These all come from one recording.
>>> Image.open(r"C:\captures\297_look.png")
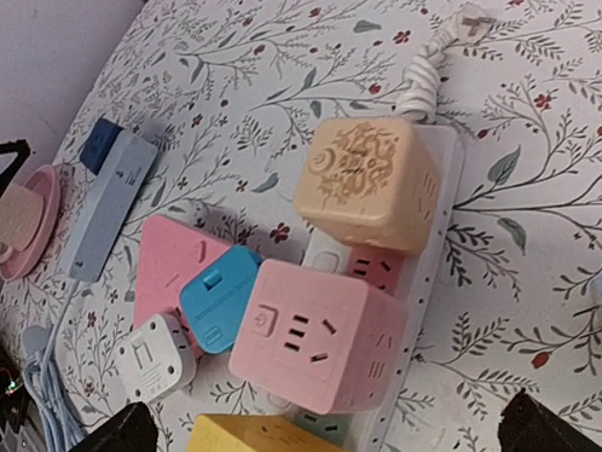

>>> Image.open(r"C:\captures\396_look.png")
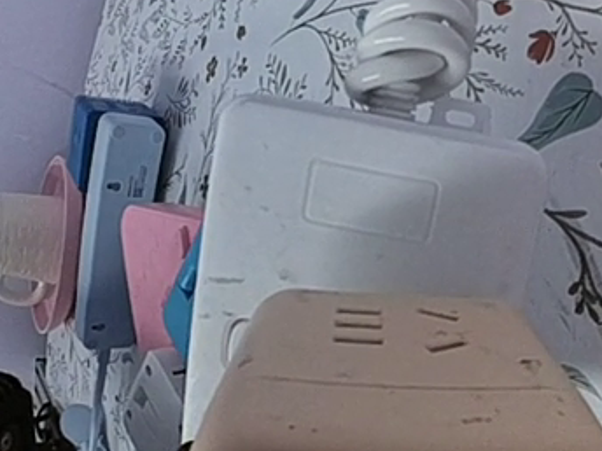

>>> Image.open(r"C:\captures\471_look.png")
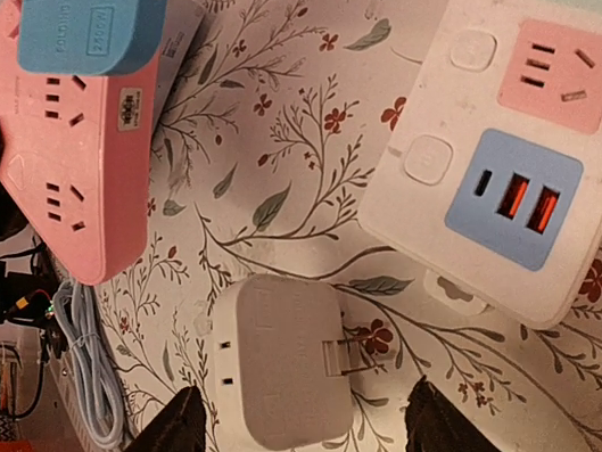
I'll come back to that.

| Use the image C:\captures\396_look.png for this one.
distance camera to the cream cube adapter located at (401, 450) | 7 cm |
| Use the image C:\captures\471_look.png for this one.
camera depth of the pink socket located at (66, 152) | 12 cm |
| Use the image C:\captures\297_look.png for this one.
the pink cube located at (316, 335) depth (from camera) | 17 cm |
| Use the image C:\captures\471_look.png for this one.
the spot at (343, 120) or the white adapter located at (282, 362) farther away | The spot at (343, 120) |
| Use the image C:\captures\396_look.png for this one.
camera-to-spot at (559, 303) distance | 16 cm |
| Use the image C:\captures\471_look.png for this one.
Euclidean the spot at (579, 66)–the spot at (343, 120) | 11 cm |
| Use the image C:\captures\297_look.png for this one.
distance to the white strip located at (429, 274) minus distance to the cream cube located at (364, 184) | 4 cm |
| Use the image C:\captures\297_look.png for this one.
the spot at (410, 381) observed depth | 23 cm |
